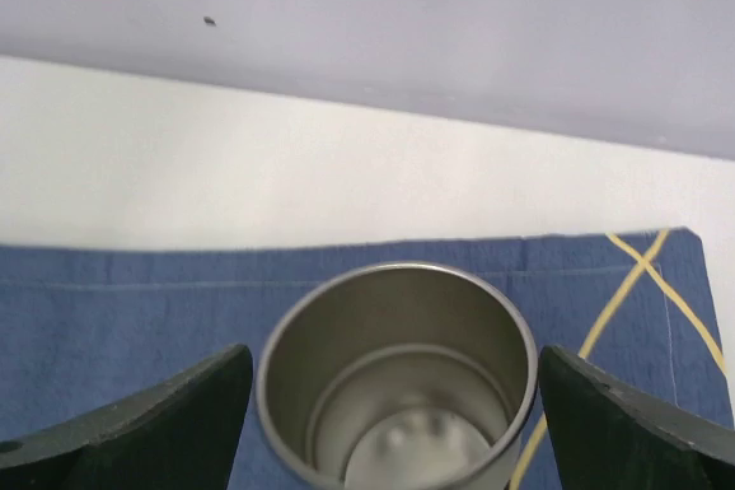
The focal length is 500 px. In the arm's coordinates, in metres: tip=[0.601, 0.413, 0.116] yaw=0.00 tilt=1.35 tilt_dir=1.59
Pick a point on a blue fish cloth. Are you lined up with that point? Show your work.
Blue fish cloth: at (99, 325)
Going straight down, the gripper lands at: (410, 416)
Offset right in the image ≈ -0.153 m
Offset up in the image ≈ 0.045 m
Image right, in the arm's axes = (cos(yaw), sin(yaw)) = (cos(0.00), sin(0.00)) = (1.000, 0.000)
Image up, in the arm's axes = (-sin(yaw), cos(yaw)) = (0.000, 1.000)
Move = offset right × image right + offset up × image up = -0.153 × (1.000, 0.000) + 0.045 × (0.000, 1.000) = (-0.153, 0.045) m
Target = tip + move = (0.601, 0.413) + (-0.153, 0.045) = (0.448, 0.458) m
Distance to move = √((-0.153)² + 0.045²) = 0.159 m
Lined up (within 0.02 m)? 0.159 ≥ 0.02, so no
